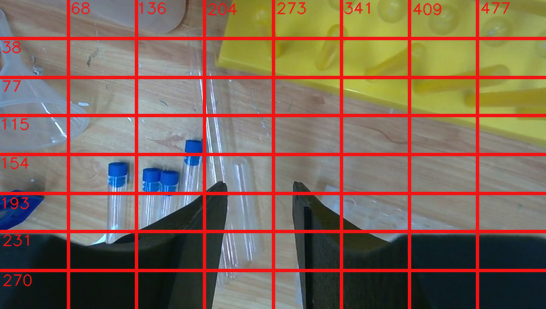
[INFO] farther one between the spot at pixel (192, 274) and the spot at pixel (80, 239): spot at pixel (80, 239)
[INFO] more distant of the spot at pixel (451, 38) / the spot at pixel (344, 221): spot at pixel (451, 38)
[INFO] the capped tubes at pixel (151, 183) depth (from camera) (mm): 205
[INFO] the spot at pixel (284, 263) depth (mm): 212
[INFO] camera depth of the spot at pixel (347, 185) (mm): 199
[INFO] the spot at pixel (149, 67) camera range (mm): 201
